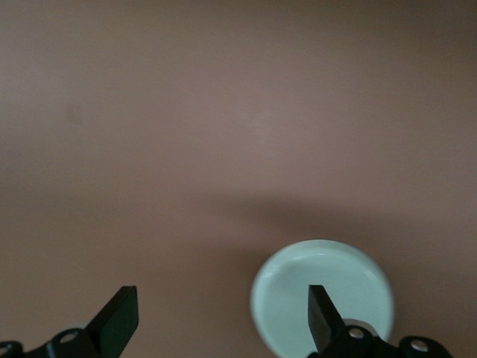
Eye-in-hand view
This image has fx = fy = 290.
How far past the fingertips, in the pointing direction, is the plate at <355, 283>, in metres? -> 0.193 m
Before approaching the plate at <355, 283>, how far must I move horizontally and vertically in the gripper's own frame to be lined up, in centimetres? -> right: 15.5 cm, down: 8.3 cm
